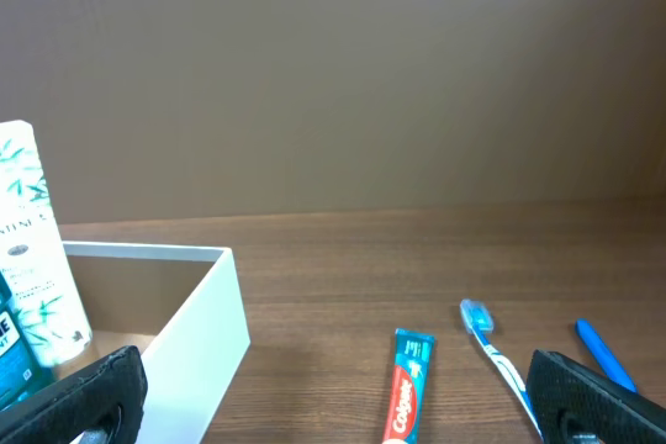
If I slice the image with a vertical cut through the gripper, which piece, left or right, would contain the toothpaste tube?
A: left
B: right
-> B
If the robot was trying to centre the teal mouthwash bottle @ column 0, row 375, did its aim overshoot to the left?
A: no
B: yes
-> A
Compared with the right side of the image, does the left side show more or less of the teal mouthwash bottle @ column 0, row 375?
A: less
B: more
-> B
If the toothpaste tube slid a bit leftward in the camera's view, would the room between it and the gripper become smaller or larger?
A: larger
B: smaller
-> B
